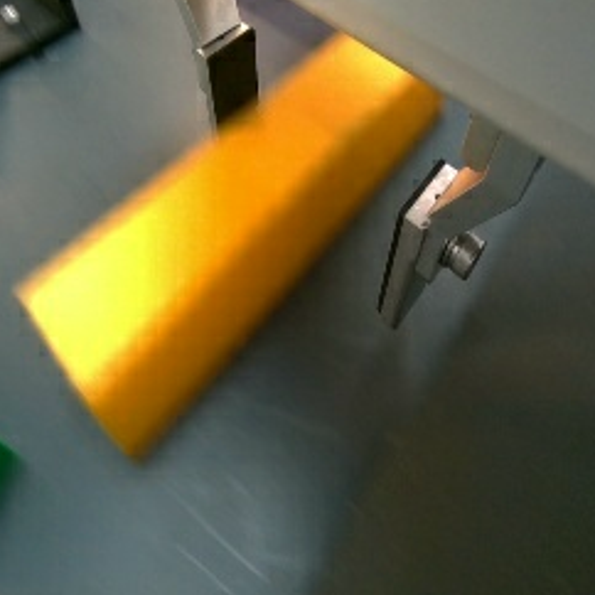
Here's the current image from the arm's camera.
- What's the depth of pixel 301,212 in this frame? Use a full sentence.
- Measured from the camera, pixel 301,212 is 5.5 in away.
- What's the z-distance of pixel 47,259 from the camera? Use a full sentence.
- The distance from the camera to pixel 47,259 is 6.5 in.
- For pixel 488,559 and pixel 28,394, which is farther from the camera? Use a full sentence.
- Checking pixel 488,559 against pixel 28,394, the farther from the camera turns out to be pixel 28,394.
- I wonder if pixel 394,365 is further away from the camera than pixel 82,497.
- yes
